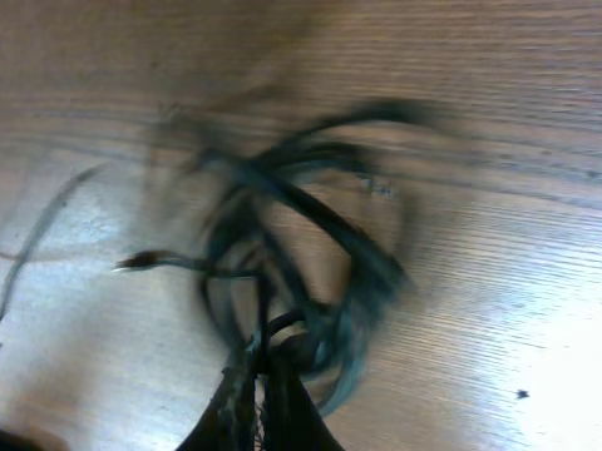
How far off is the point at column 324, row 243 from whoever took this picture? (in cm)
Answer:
approx. 20.6 cm
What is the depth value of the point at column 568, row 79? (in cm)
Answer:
approx. 15.3 cm
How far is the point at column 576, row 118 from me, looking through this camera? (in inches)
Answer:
approx. 6.2 in
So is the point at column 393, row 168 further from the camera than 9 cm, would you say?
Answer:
yep
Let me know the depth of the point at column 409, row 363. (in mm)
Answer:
approx. 223 mm
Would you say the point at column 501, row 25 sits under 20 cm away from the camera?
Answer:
yep
